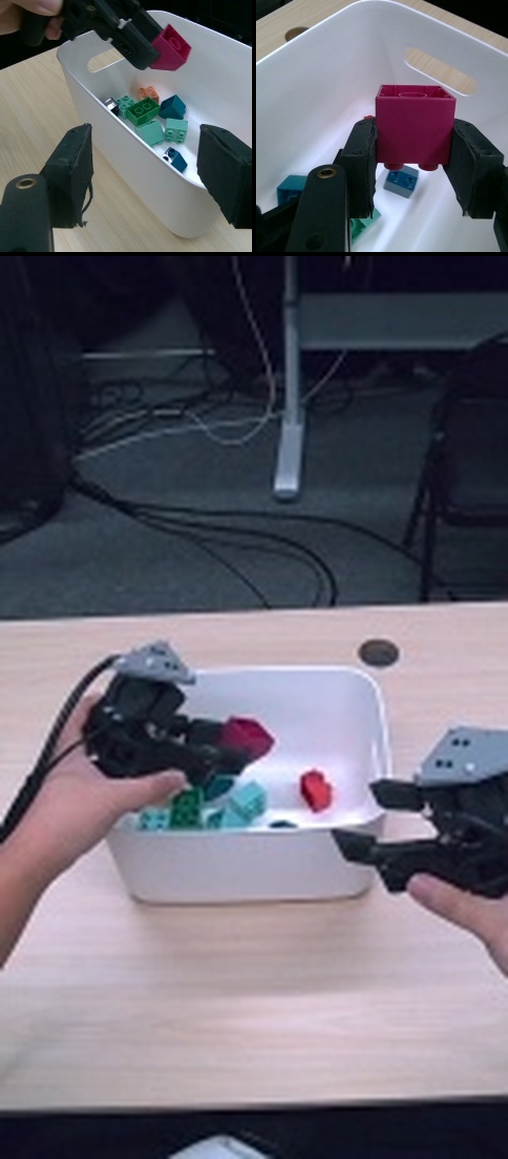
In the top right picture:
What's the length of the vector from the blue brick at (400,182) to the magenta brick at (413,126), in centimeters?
16.5 cm.
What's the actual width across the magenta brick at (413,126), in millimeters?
28 mm.
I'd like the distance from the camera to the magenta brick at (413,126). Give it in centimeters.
8.4 cm.
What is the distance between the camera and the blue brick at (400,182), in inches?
9.4 in.
